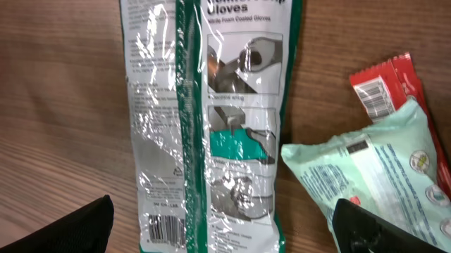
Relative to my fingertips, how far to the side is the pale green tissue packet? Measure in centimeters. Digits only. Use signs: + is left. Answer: -8.4
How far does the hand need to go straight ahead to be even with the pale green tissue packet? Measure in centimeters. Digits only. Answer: 3.5
